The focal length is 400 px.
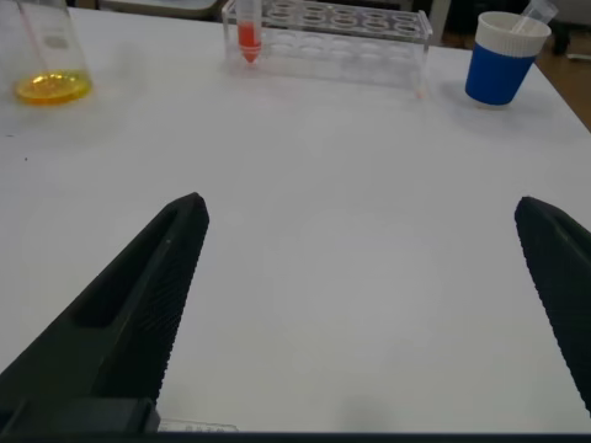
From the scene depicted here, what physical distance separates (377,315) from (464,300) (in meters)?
0.065

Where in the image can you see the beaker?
[46,55]

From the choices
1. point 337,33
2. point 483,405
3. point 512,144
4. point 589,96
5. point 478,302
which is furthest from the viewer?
point 589,96

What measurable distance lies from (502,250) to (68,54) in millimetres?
448

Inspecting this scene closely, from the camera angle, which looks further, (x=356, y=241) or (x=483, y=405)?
(x=356, y=241)

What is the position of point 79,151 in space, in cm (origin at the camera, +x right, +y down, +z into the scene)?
(-19.4, -6.3, 38.0)

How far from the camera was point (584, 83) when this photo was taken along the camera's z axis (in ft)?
7.475

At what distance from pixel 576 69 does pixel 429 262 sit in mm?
2938

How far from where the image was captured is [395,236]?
1.020ft

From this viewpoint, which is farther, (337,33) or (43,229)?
(337,33)

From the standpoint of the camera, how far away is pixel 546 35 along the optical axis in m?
0.406

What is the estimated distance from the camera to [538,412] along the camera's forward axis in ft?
0.699

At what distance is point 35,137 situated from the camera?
0.393 m

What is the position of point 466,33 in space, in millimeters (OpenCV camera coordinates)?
(1270, -1396, 2864)

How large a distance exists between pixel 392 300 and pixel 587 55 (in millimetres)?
3269

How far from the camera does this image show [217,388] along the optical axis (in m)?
0.224

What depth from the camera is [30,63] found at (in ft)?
1.323

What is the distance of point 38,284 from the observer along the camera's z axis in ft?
0.895
